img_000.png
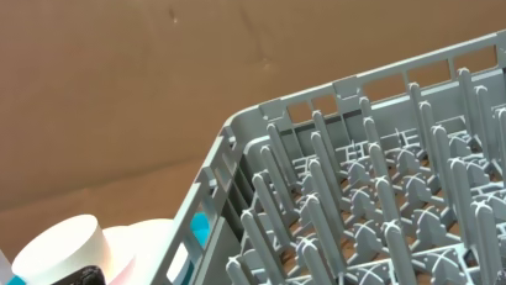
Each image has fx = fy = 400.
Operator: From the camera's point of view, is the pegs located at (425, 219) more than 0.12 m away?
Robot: Yes
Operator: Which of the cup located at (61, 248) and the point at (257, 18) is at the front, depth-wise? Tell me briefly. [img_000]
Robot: The cup located at (61, 248), by the look of it.
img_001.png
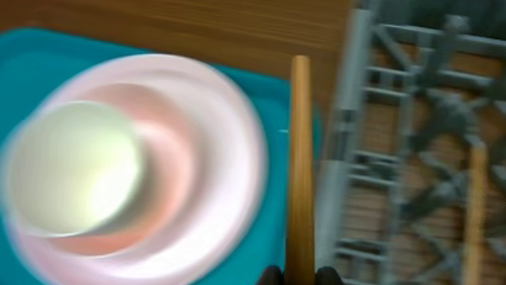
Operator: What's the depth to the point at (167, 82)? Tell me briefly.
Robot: The point at (167, 82) sits about 0.331 m away.
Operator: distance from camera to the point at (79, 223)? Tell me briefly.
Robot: The point at (79, 223) sits about 0.216 m away.
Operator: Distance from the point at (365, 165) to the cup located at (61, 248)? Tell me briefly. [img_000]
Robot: About 0.313 m, straight-line.
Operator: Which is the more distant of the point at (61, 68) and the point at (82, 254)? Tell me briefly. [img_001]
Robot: It would be the point at (61, 68).
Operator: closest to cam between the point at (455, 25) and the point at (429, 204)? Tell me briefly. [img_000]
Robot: The point at (429, 204).
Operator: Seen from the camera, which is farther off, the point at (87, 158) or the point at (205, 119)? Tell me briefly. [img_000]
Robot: The point at (87, 158) is more distant.
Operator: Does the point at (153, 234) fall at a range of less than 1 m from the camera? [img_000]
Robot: Yes
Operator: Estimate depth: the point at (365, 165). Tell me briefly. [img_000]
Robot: Roughly 0.445 m.
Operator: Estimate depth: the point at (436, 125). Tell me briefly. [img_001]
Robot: Roughly 0.285 m.
